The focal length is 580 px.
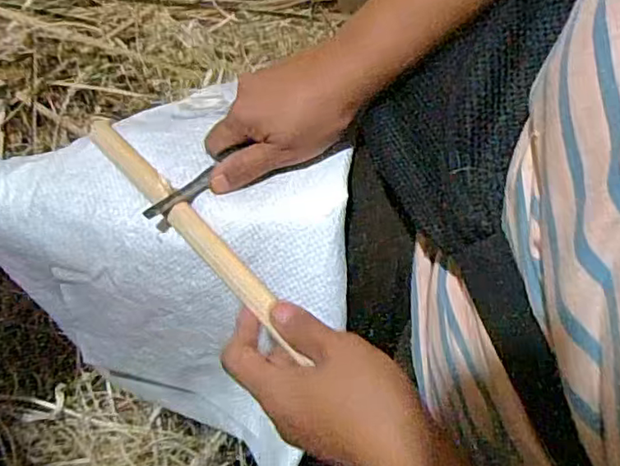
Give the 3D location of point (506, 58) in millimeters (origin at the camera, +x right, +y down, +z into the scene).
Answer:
(111, -99, 332)

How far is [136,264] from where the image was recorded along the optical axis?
1.365ft

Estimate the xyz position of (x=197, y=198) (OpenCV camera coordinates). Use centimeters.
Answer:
(-7.7, -2.4, 39.7)

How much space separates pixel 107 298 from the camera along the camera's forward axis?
0.45 metres

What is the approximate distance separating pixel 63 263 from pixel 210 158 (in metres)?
0.14

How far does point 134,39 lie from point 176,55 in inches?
1.96

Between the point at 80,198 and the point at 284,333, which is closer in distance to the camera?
the point at 284,333

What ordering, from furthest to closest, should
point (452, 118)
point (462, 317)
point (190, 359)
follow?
point (190, 359) > point (452, 118) > point (462, 317)

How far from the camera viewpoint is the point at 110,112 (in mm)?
647

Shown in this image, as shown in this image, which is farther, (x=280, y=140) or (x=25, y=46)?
(x=25, y=46)

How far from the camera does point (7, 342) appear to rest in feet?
1.92

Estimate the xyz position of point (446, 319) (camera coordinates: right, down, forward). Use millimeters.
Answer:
(78, 50, 332)

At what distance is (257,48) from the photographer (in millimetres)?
702

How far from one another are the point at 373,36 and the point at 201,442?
1.476 ft

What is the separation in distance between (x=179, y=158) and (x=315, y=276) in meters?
0.13

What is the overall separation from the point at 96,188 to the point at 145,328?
0.12 metres

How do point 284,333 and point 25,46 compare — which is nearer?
point 284,333

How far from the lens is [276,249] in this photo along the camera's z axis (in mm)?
387

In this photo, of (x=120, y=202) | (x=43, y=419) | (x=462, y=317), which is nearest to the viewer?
(x=462, y=317)

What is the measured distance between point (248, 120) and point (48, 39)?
0.33m

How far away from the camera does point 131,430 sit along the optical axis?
23.23 inches

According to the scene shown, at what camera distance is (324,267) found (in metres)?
0.39

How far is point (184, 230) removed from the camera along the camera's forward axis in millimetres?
383
